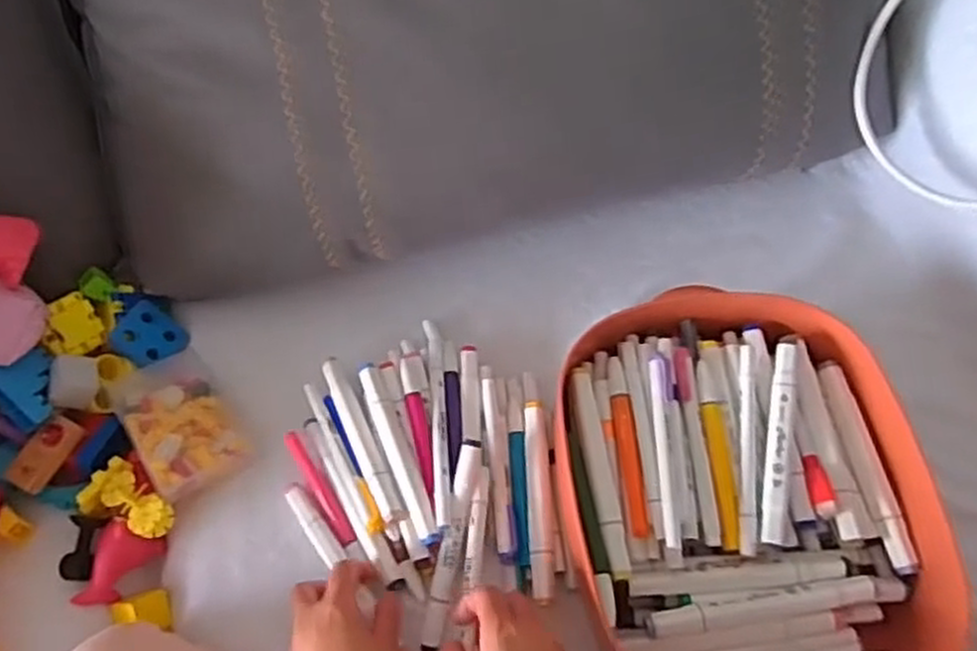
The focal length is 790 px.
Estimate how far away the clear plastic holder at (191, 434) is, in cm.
63.8
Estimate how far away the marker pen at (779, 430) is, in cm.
54.4
